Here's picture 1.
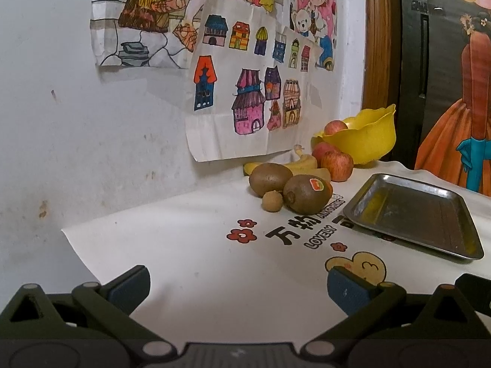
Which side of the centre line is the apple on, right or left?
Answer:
Right
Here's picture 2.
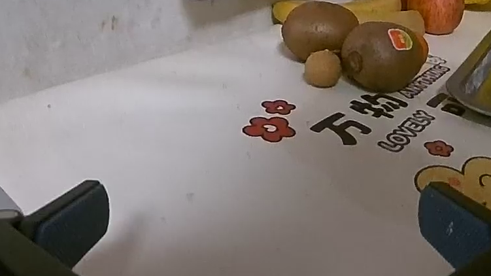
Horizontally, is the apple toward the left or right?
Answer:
Right
